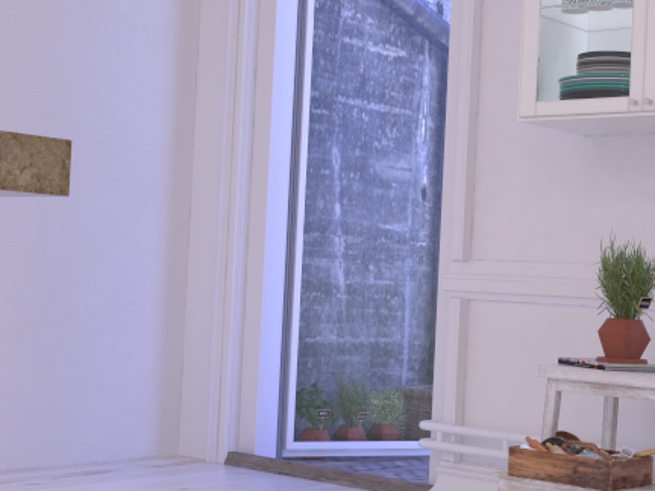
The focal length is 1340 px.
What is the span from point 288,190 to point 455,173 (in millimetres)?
1006

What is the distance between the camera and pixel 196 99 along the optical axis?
214 inches

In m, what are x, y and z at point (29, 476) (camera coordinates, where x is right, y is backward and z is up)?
(-1.04, -4.68, -0.81)

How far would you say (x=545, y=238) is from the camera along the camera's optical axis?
4.37 metres

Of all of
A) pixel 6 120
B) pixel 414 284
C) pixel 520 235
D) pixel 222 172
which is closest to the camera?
pixel 520 235

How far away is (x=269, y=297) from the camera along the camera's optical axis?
525 centimetres

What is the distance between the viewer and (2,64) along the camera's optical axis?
4723mm

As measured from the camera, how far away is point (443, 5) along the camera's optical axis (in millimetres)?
5675

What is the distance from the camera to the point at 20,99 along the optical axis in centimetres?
479

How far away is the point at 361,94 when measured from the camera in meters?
5.51

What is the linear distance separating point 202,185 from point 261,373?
80cm

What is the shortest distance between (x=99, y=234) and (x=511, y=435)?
1.76 m

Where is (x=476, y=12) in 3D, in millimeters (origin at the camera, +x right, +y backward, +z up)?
(503, -4546, 785)

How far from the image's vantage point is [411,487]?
465 cm

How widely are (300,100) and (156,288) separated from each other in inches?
37.3

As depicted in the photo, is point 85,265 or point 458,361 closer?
point 458,361

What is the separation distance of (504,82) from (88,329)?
5.92 ft

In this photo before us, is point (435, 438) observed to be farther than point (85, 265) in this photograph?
No

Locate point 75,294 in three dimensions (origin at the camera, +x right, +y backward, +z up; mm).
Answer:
(-940, -4995, -183)

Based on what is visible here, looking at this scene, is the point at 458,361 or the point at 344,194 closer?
the point at 458,361

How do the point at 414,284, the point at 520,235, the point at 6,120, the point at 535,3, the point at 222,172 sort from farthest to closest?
the point at 414,284 → the point at 222,172 → the point at 6,120 → the point at 520,235 → the point at 535,3

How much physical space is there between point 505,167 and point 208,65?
1495mm

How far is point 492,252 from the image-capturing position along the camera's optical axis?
177 inches
